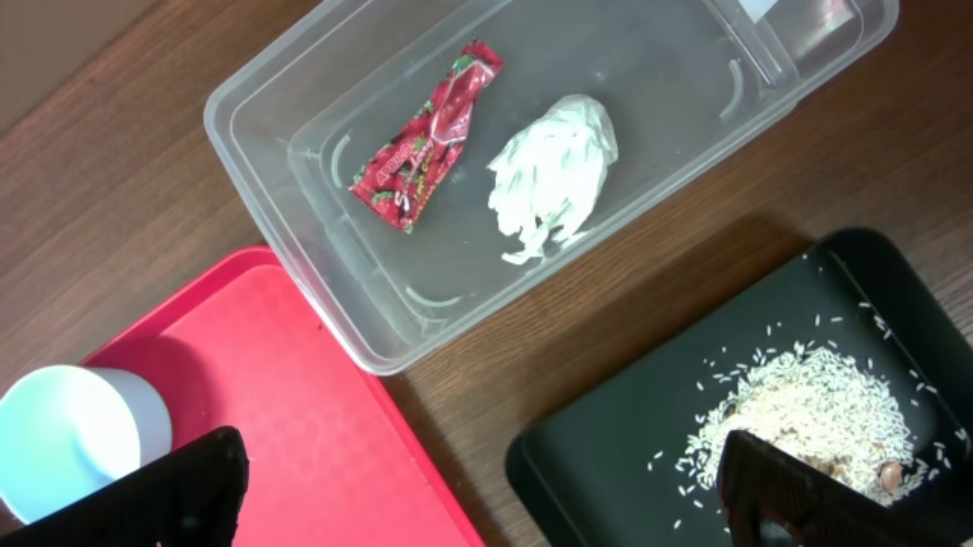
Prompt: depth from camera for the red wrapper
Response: 13.6 in

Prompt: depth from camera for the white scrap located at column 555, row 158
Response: 12.4 in

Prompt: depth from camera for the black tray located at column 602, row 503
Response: 13.4 in

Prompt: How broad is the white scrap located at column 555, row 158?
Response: 3.7 in

